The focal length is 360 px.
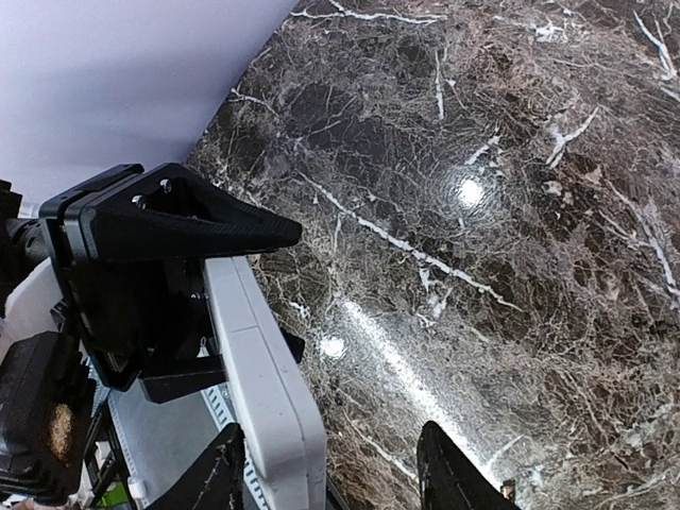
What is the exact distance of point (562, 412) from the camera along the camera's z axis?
0.212m

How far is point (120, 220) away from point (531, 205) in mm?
272

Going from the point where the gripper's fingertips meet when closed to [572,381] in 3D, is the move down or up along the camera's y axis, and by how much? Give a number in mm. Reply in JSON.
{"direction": "down", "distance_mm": 39}

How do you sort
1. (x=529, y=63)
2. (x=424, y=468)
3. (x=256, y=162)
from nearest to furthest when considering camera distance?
(x=424, y=468), (x=529, y=63), (x=256, y=162)

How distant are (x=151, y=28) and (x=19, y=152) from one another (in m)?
0.303

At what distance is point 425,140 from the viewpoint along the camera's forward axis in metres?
0.320

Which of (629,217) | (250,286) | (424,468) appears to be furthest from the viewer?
(629,217)

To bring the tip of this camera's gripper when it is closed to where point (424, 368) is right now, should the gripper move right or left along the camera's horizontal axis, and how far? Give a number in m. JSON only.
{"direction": "right", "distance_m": 0.078}

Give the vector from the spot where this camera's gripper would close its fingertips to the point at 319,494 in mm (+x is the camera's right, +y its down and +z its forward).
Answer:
(-3, 9, -14)

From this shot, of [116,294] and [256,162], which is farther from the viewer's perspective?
[256,162]

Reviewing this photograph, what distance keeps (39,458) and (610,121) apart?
0.375m

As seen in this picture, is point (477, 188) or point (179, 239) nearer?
point (179, 239)

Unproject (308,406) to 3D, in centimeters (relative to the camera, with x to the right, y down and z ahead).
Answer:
(-0.5, 3.2, 7.3)

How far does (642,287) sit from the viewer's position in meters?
0.192

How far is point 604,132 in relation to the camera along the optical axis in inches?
8.69

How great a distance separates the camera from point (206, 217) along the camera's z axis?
0.508ft

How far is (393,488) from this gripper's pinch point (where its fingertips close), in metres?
0.249

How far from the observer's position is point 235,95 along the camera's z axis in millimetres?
539

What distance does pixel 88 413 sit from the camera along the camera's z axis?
0.104 meters

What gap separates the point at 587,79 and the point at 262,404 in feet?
1.099

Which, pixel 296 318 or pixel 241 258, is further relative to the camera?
pixel 296 318

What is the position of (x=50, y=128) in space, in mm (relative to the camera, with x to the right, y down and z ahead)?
(-456, -208, 447)

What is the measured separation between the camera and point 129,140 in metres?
0.542

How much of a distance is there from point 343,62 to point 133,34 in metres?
0.332

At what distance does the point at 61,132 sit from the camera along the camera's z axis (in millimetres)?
463

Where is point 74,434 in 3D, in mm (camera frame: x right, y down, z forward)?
(-84, 59, 90)

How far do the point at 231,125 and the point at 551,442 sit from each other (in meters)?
0.561
